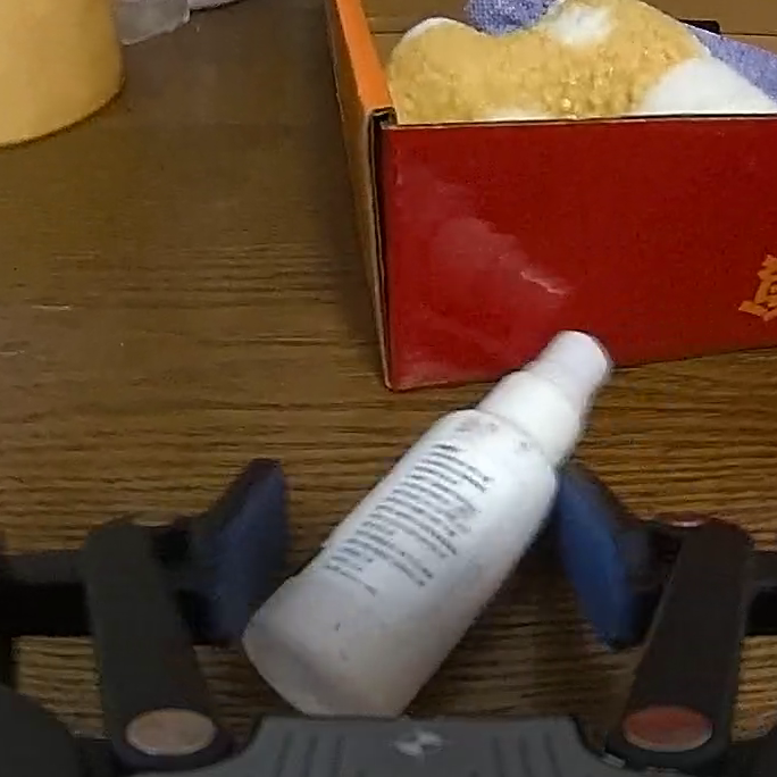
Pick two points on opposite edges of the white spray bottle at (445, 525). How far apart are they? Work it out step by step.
Actual size ~ 2.6 cm
Edges: (389, 472), (503, 579)
Size in the image = sqrt((503 - 389)**2 + (579 - 472)**2) = 156 px
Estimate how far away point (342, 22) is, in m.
0.19
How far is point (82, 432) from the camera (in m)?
0.19
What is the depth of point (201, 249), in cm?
24.5
